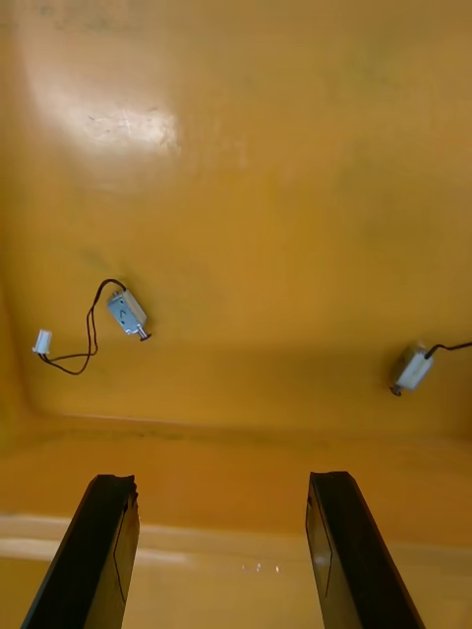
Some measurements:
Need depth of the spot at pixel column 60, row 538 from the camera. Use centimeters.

Approx. 17.8 centimeters

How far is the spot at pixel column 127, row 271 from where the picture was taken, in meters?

Approx. 0.197 meters

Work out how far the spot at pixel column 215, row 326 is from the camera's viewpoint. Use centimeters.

Approx. 20.4 centimeters

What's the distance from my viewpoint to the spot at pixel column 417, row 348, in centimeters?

Approx. 19.8 centimeters

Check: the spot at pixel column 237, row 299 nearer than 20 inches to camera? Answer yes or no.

Yes

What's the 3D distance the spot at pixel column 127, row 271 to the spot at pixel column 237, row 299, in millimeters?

Approx. 58 millimeters

